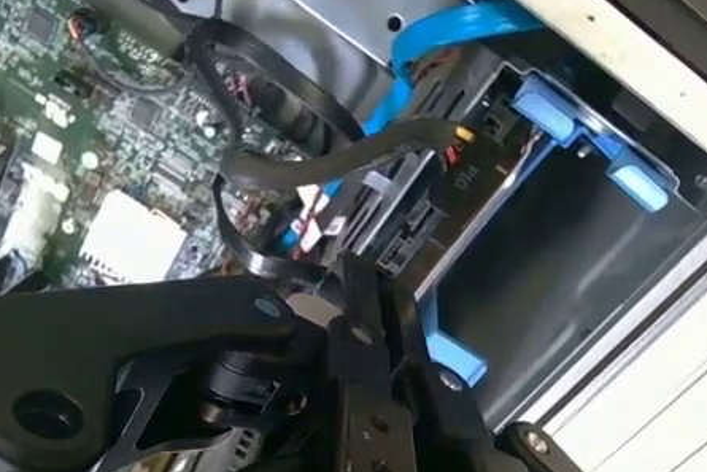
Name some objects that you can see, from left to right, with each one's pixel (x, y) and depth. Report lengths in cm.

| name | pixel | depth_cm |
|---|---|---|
| black cable | [207, 38] | 28.3 |
| black cable | [388, 147] | 16.3 |
| blue flat cable | [467, 23] | 14.7 |
| blue plastic drive bracket | [536, 99] | 15.5 |
| blue plastic drive bracket | [633, 174] | 16.1 |

